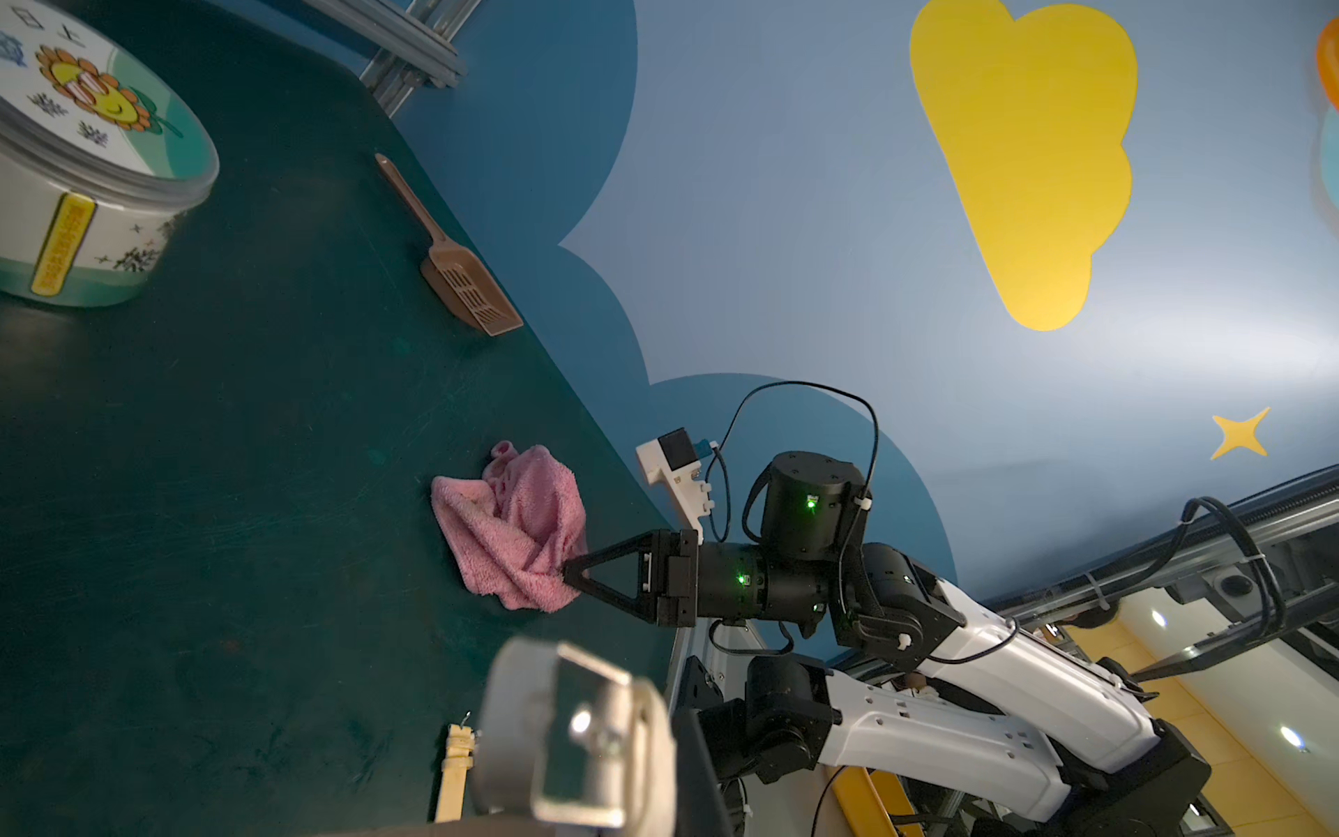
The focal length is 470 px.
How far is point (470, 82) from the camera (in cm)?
55.6
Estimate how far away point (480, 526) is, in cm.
33.9
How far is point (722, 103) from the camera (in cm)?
52.2
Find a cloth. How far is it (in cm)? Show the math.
Location: (513, 515)
Opposite edges: (490, 462), (554, 610)
Size in the image = √((554 - 490)² + (610 - 462)²) = 161 px
Physical size ≈ 13.6 cm
Depth = focal length × physical size / size in the image = 470 × 13.6 / 161 = 39.7 cm
